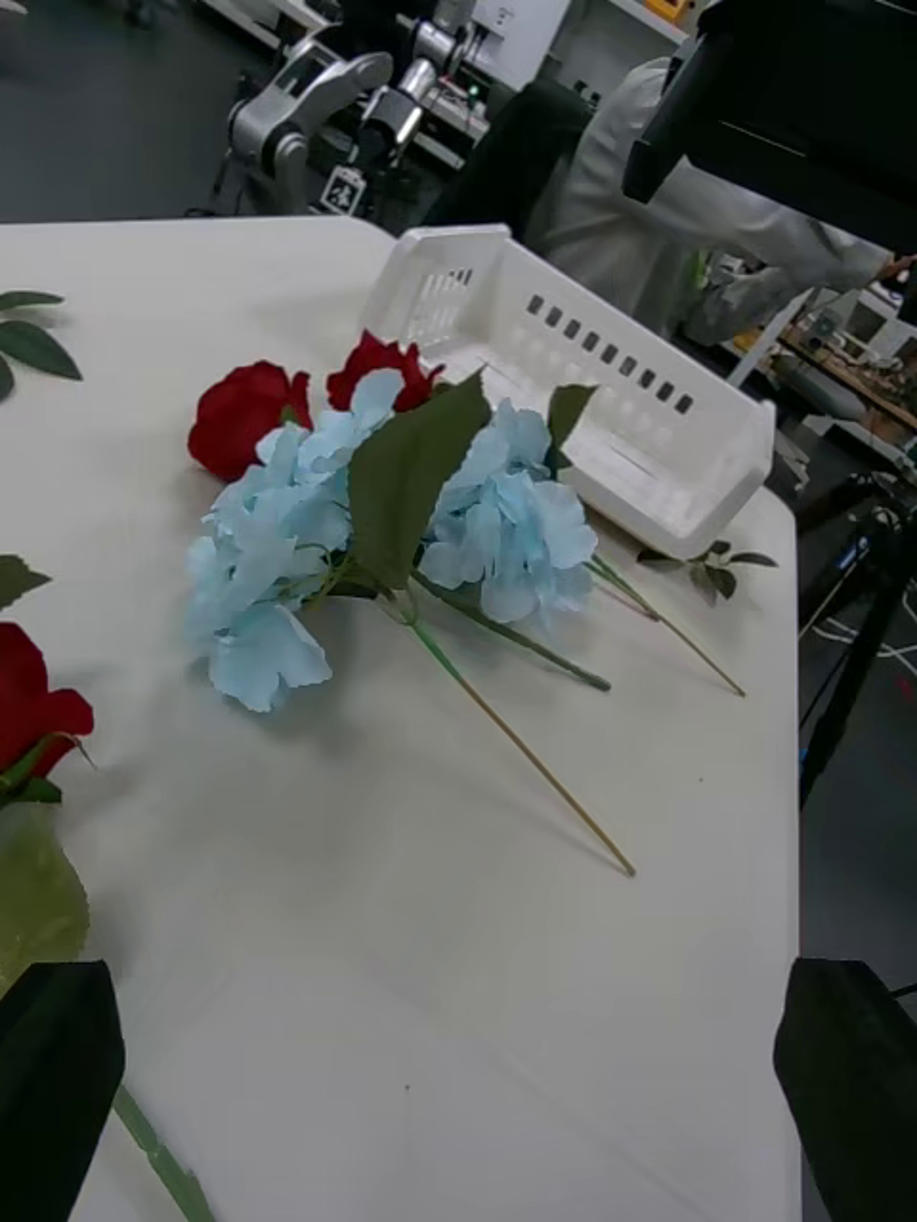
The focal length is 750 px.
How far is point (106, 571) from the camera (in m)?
0.372
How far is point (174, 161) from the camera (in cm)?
316.0
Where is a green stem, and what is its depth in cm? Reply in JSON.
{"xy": [186, 1190], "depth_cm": 21.7}
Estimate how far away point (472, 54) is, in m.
2.532
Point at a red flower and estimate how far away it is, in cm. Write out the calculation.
Pixel: (228, 426)
Opposite edges: (191, 454), (306, 376)
Apparent span = sqrt((306 - 191)^2 + (454 - 376)^2) = 139 px
True span: about 8.4 cm
Distance = focal length * true span / apparent span = 750 * 8.4 / 139 = 45.3 cm
